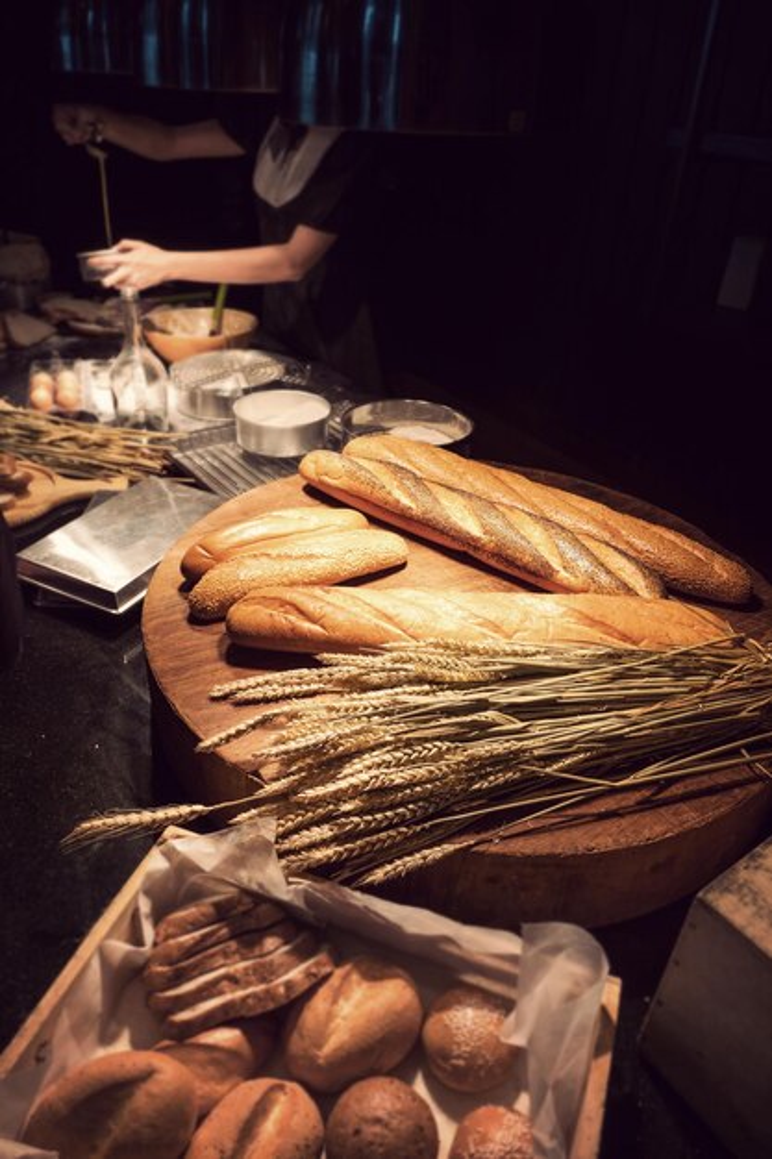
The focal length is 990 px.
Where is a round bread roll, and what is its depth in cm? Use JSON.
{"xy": [354, 1024], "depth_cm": 73.4}
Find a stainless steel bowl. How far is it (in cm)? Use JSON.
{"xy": [280, 423], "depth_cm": 135.6}
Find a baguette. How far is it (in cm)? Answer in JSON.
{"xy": [460, 621], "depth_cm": 96.9}
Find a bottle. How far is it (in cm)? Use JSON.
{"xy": [137, 374], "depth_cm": 150.5}
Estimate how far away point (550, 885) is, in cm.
83.2
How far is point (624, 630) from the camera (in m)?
0.97
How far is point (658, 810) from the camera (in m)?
0.85
